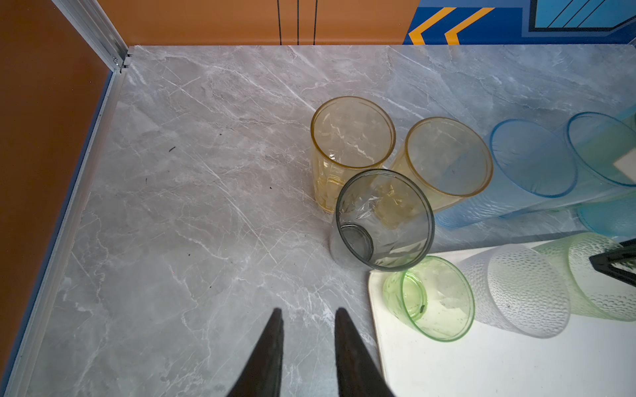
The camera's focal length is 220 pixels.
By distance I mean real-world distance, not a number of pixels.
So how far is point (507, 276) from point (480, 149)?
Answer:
A string stretched from point (507, 276) to point (480, 149) would measure 11.6 cm.
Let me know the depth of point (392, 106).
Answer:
Relative to the camera, point (392, 106) sits at a depth of 41.5 cm.
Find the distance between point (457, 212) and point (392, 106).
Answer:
Straight-line distance, point (457, 212) to point (392, 106): 22.1 cm.
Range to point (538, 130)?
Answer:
Along the camera's viewing axis, point (538, 130) is 23.1 cm out.
